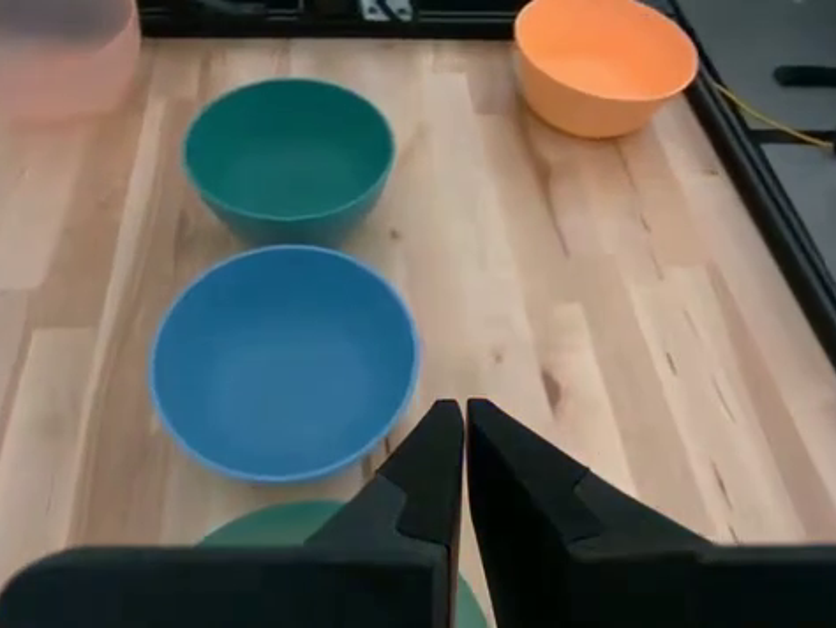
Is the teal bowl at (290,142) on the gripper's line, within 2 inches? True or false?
false
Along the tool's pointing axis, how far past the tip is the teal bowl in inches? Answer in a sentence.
The along-axis distance from the fingertips to the teal bowl works out to 15.6 inches.
